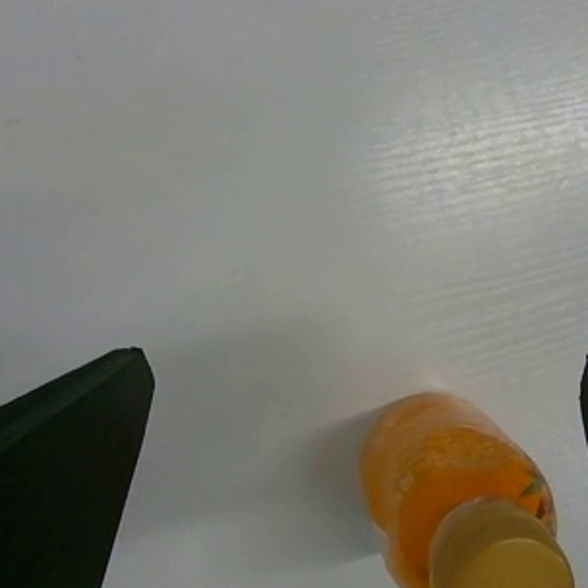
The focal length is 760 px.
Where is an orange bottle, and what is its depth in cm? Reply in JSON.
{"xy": [459, 503], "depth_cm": 24.0}
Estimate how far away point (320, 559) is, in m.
0.322
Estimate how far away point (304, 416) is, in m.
0.316
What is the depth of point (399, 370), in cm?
32.1
